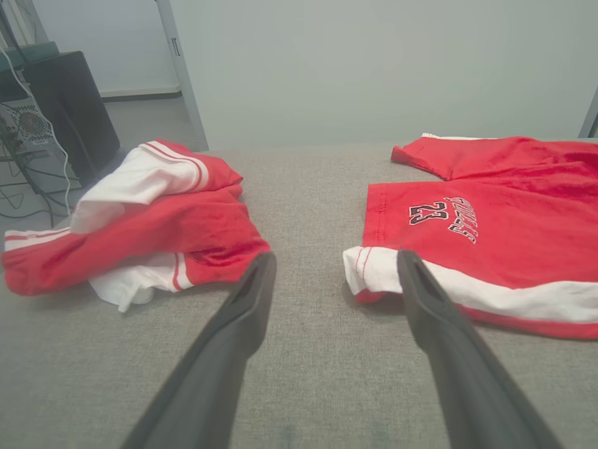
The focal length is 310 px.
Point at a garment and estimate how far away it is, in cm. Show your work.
Position in the image: (160, 234)
Endpoints: (113, 172), (147, 301)
Apparent span = √((147 - 113)² + (301 - 172)²) = 133 px
True span ≈ 9.6 cm
Distance = focal length · true span / apparent span = 310 · 9.6 / 133 = 22.4 cm
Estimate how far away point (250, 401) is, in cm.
17.1
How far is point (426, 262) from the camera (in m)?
0.209
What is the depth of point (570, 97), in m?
0.708
